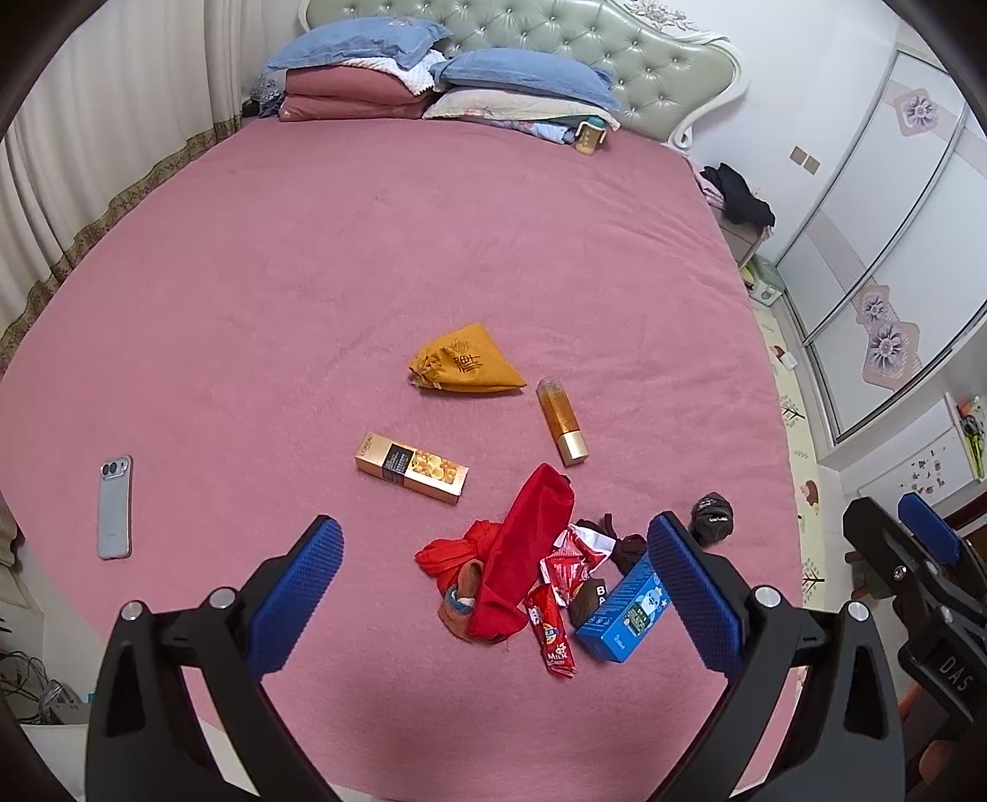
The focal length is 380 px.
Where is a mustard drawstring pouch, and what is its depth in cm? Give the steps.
Pixel: (466, 364)
Opposite edges: (409, 369), (503, 355)
Size in pixels = sqrt((503 - 409)^2 + (369 - 355)^2) = 95 px
True size: about 13.0 cm
Depth = focal length * true size / size in pixels = 380 * 13.0 / 95 = 52.0 cm
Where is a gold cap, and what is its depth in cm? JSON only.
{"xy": [573, 447], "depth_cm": 46.7}
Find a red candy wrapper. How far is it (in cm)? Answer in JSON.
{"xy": [552, 629], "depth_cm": 34.1}
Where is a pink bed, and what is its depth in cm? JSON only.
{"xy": [370, 259], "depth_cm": 61.5}
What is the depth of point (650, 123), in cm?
123.5
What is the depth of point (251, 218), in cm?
65.1
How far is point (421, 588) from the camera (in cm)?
37.4
